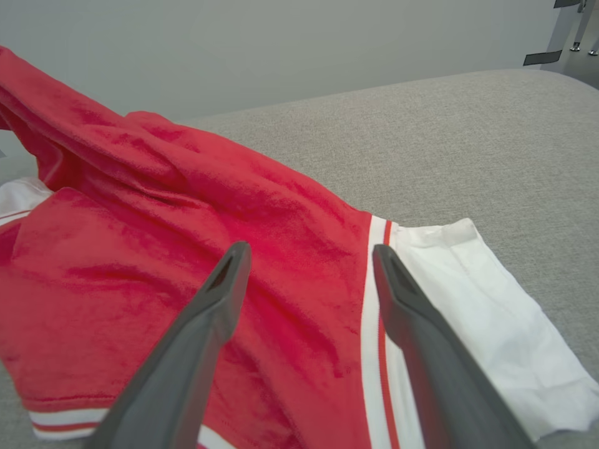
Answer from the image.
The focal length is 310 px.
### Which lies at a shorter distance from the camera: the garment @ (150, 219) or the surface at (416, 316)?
surface at (416, 316)

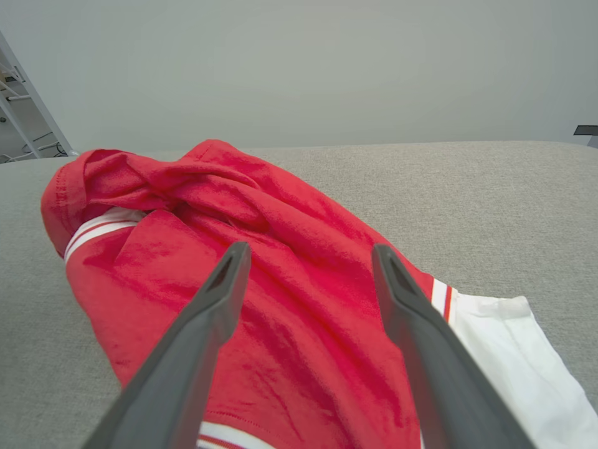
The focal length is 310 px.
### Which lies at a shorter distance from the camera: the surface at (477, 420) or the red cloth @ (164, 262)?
surface at (477, 420)

